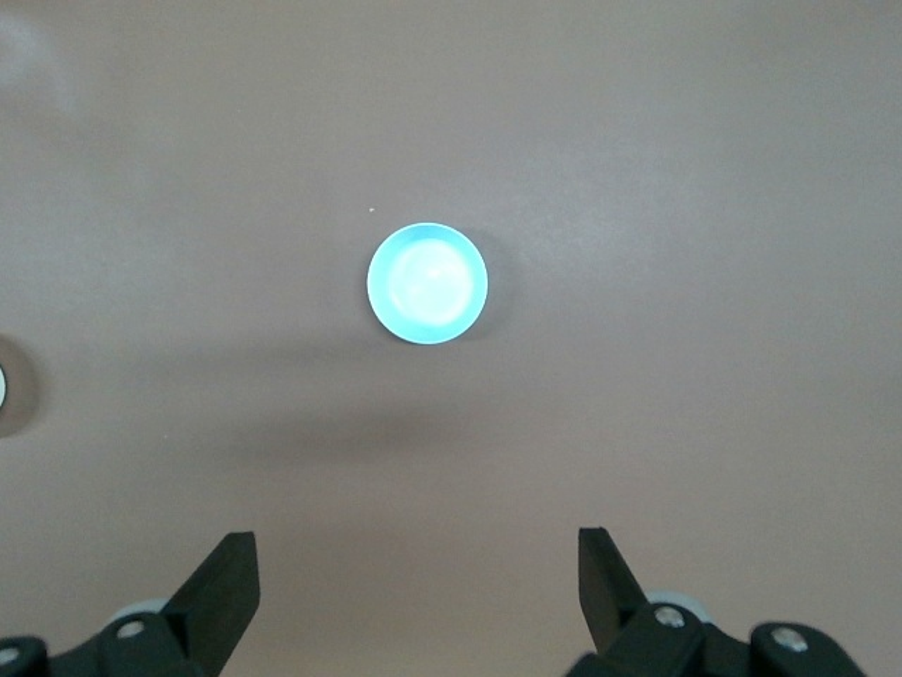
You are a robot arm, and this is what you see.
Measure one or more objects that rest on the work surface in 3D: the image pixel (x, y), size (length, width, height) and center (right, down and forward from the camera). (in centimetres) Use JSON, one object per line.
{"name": "light blue bowl", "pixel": [427, 284], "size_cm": [12.2, 12.1, 1.7], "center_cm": [-2.4, -5.7, 57.7]}

